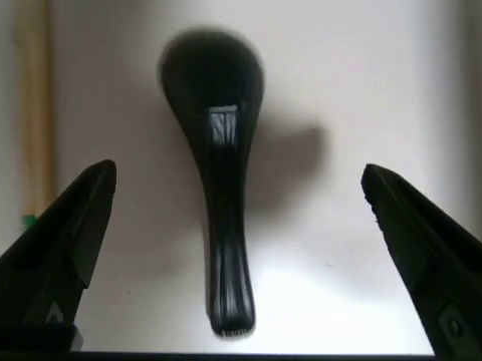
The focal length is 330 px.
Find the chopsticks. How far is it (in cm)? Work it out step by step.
Position in the image: (33, 100)
Edges: (21, 109), (53, 108)
Apparent span = √((53 − 21)² + (109 − 108)²) = 32 px
Real span ≈ 1.5 cm
Distance from the camera = focal length × real span ÷ apparent span = 330 × 1.5 ÷ 32 = 15.5 cm
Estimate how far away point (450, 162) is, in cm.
17.9
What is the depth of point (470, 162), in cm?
17.5
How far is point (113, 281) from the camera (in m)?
0.18
